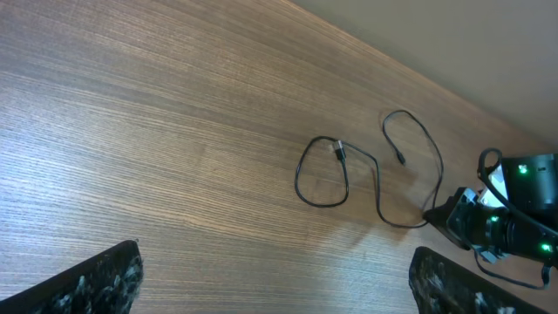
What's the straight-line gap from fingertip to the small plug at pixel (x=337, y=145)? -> Approx. 0.364 meters
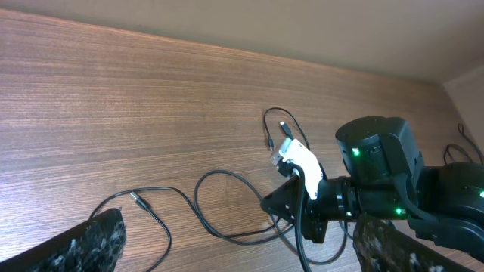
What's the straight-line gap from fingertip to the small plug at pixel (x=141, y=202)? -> Approx. 0.284 meters
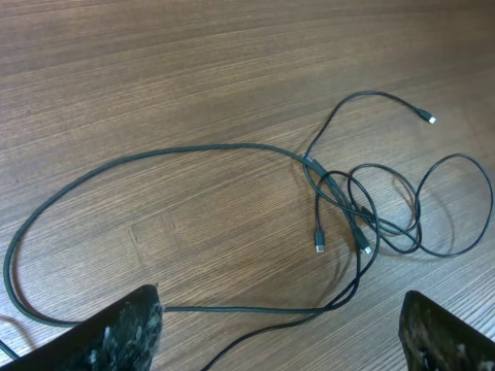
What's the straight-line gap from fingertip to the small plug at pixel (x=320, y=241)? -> Approx. 0.274 meters
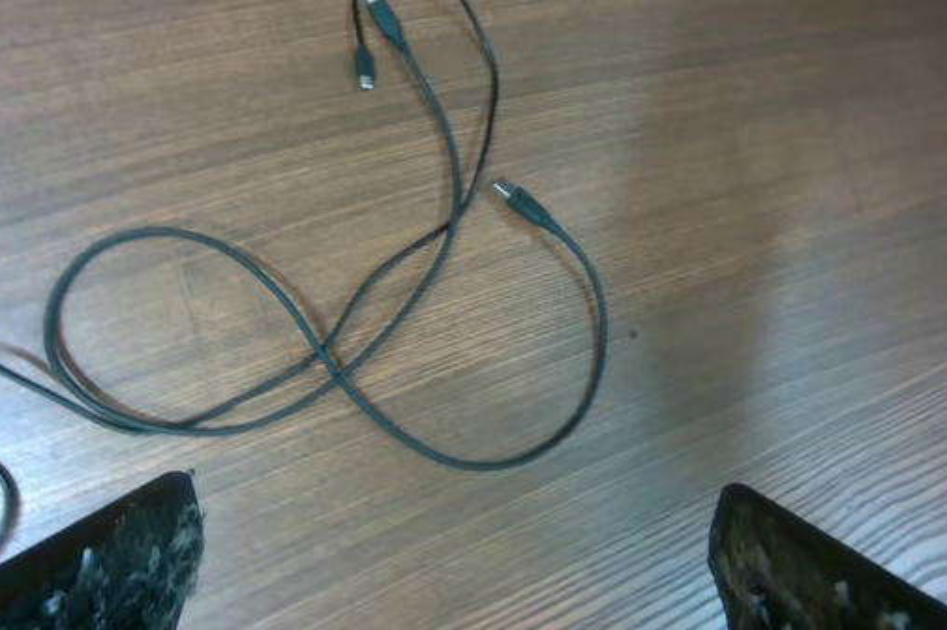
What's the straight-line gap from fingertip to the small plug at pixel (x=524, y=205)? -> Approx. 0.298 meters
